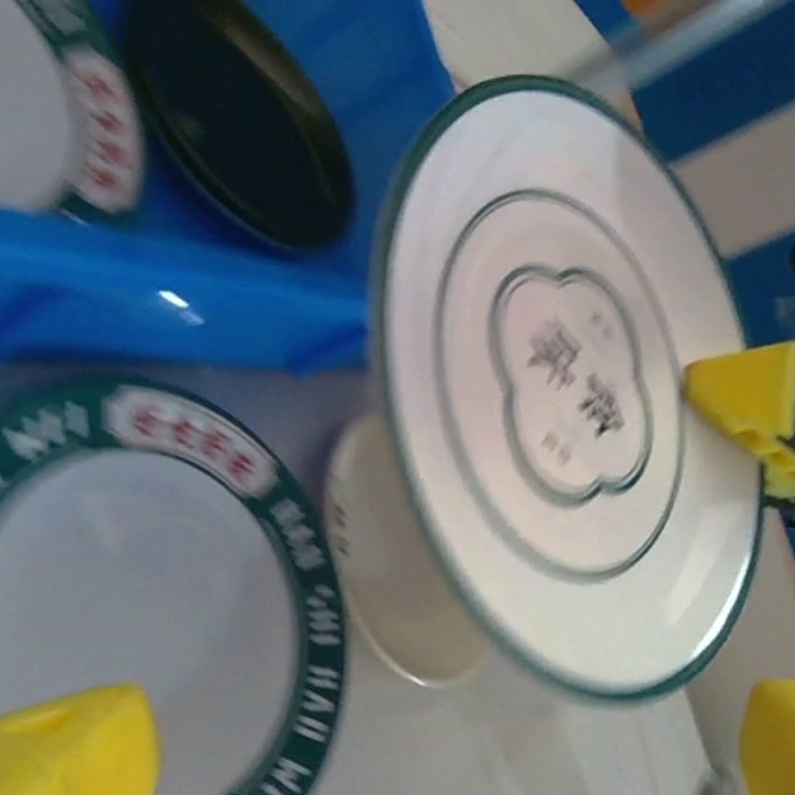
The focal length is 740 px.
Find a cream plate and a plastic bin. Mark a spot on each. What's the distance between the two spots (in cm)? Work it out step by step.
Cream plate: at (553, 288), depth ~ 22.0 cm
Plastic bin: at (58, 288), depth ~ 20.0 cm
Gap in the image plane ~ 13.9 cm
Depth gap = 22.0 - 20.0 = 2.0 cm
Total distance = sqrt(gap in the image plane**2 + depth gap**2) = sqrt(13.9**2 + 2.0**2) = 14.0 cm
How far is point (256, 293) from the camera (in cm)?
23.4
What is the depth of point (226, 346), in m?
0.307
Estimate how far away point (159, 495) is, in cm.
28.3
